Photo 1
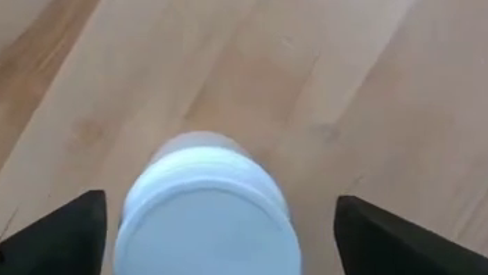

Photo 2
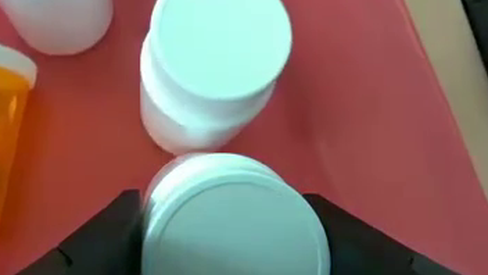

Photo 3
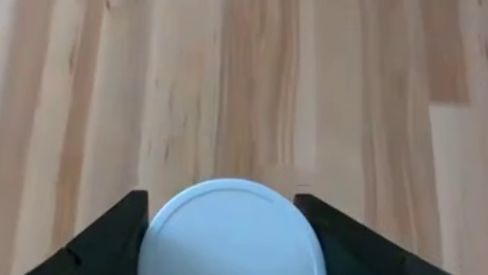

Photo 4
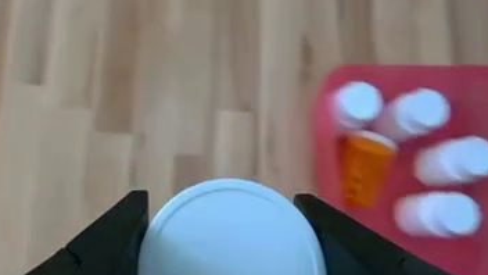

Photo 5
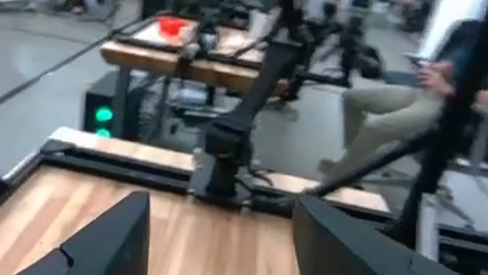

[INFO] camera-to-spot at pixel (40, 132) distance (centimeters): 280.6
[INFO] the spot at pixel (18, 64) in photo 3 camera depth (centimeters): 35.0
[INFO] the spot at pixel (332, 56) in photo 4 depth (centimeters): 51.1
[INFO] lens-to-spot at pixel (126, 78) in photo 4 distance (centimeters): 45.4
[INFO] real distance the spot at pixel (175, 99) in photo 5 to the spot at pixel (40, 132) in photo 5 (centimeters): 92.3
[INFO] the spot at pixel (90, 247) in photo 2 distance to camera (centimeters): 7.2
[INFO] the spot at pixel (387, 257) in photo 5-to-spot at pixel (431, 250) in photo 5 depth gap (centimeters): 75.4
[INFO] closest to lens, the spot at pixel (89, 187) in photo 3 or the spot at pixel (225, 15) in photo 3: spot at pixel (89, 187) in photo 3
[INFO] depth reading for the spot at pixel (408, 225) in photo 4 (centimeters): 46.4
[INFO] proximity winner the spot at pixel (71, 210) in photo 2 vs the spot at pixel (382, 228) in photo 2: spot at pixel (71, 210) in photo 2
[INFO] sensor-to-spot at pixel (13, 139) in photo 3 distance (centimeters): 33.2
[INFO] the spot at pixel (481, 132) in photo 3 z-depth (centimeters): 36.4
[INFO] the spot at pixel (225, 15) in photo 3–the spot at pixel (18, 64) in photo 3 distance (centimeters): 17.6
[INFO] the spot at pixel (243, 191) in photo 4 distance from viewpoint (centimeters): 8.7
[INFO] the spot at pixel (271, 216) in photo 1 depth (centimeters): 8.6
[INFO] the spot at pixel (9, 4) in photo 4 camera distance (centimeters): 44.3
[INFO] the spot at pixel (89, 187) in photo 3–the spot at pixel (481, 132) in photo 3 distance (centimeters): 30.0
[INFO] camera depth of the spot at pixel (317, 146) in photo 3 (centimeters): 35.1
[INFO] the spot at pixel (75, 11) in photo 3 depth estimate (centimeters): 36.8
